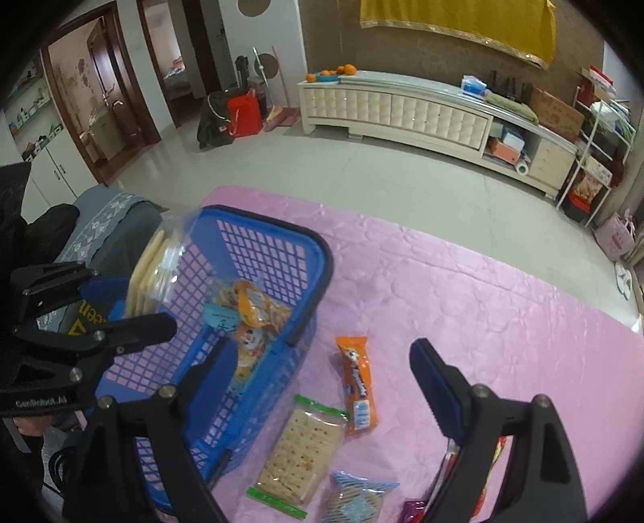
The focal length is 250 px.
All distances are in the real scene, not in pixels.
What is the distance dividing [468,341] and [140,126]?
118.81 inches

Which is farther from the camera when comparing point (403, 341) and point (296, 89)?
point (296, 89)

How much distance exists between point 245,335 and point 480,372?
263 millimetres

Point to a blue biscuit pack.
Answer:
(354, 503)

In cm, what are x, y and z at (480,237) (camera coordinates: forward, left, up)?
(85.6, -64.4, 14.9)

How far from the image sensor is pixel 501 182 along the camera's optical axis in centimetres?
103.3

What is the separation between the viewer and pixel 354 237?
34.9 cm

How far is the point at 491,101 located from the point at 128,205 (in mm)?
1547

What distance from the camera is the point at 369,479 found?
17.7 cm

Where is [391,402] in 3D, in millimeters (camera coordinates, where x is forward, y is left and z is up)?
(226, -70, -134)

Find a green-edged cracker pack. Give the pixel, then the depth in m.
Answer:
[298, 451], 0.194 m

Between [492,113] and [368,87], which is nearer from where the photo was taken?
[492,113]

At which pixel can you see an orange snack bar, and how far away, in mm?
(358,386), 217 mm

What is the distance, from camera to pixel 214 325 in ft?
0.879

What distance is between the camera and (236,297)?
258mm

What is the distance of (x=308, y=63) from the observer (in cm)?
123.7

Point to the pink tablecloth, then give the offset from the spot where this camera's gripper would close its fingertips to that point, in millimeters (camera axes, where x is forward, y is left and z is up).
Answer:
[463,290], offset (158, -183, 15)

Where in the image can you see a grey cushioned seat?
(105, 217)

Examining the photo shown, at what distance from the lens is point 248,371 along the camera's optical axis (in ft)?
0.729

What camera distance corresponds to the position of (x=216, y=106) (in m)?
1.235

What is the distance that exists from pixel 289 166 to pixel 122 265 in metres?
0.971

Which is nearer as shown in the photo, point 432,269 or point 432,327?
point 432,327
